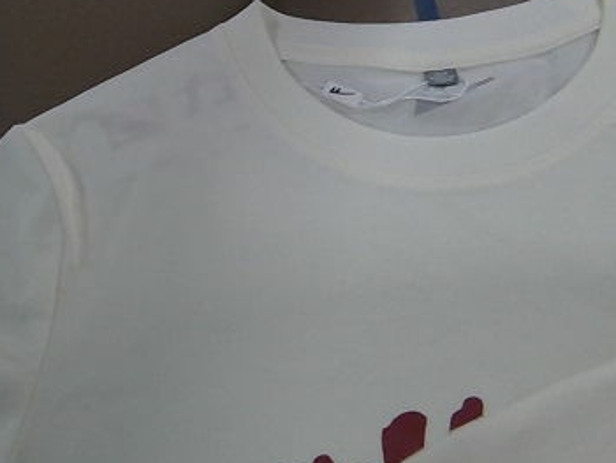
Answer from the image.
Prompt: How far do you reckon the spot at 509,266 is from the spot at 564,106? (Unit: mm)
Response: 83 mm

Prompt: The spot at 71,432 is how far from the spot at 51,4? (Unit: mm)
Response: 217 mm

Prompt: Tell me if the spot at 71,432 is farther away than the spot at 606,382. True or false?
Response: True

Prompt: Compute the norm of the vector from the spot at 606,382 to the spot at 74,22. (Unit: mm)
Response: 295 mm

Prompt: Where along the depth axis is the spot at 428,110, counting from the camera? (Unit: mm)
Response: 382 mm

Prompt: Find the distance between the spot at 74,22 and the camera. (Unit: mm)
Response: 405 mm

Prompt: Does the spot at 51,4 lie beyond 800 mm of the camera? True or false?
Response: False

Prompt: What depth does the camera see the spot at 509,266 at? (Unit: mm)
Response: 357 mm

